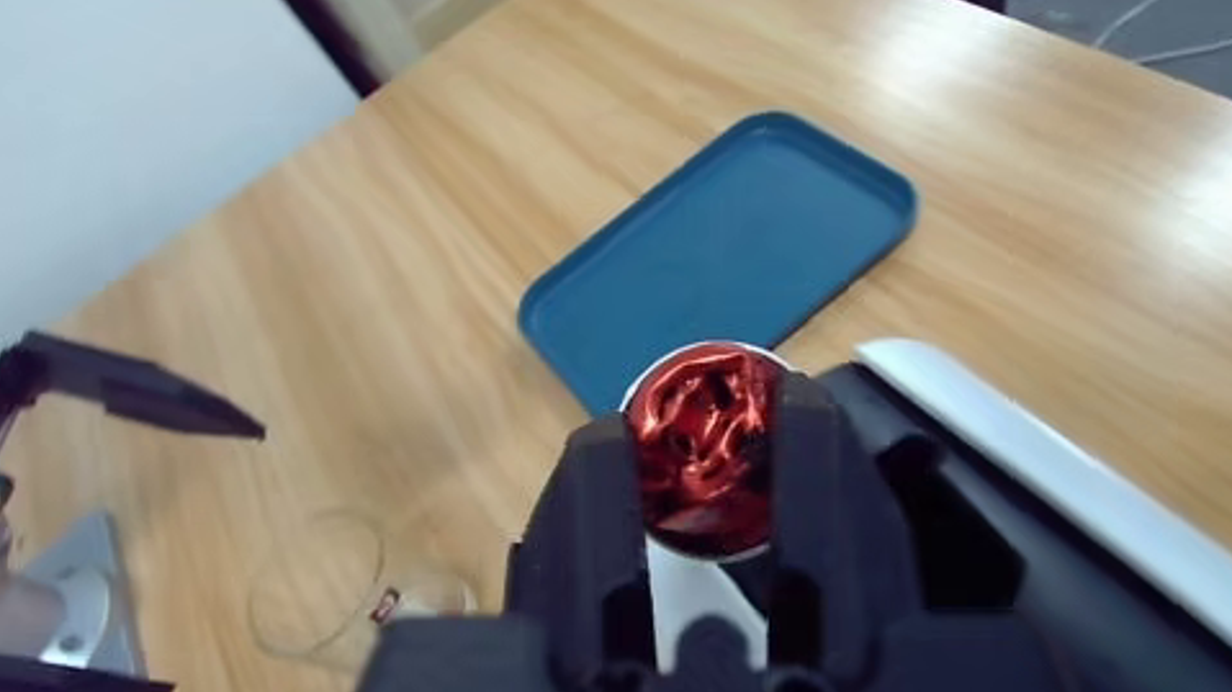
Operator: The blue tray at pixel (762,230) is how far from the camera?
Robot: Roughly 49.9 cm.
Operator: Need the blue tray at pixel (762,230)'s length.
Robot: Best guess, 24.1 cm.
